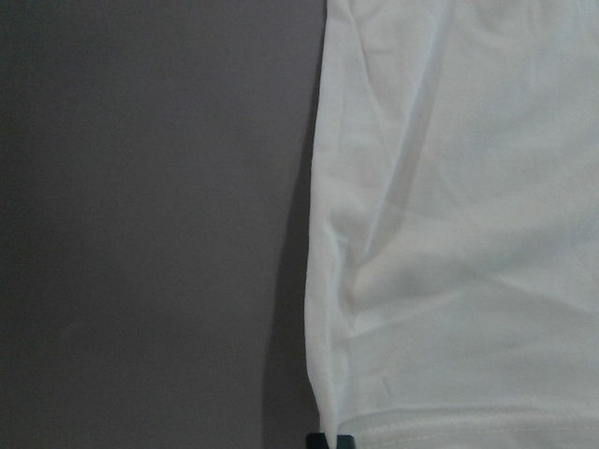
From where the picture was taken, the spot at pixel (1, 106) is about 16 centimetres away.
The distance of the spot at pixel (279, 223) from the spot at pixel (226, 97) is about 5 centimetres.
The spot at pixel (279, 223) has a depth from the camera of 17 centimetres.
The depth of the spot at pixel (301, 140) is 17 centimetres.
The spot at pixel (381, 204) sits 18 centimetres from the camera.
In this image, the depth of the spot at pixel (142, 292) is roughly 16 centimetres.
